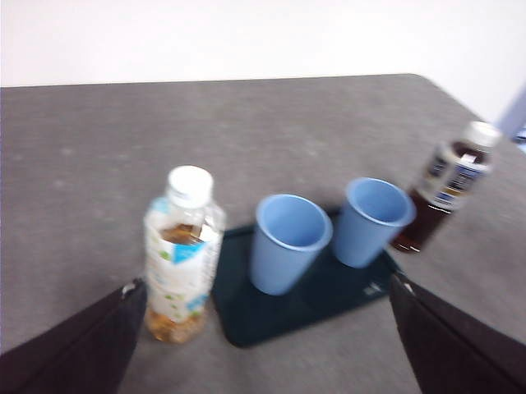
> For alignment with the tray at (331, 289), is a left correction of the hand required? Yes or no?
no
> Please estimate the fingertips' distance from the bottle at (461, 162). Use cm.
40.2
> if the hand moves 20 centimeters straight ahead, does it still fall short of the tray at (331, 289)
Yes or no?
yes
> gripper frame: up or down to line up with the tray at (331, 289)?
down
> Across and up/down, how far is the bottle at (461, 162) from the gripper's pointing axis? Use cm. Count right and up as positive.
[22.8, -4.5]
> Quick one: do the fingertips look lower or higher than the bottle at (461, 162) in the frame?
lower
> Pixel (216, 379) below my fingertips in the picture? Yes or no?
yes
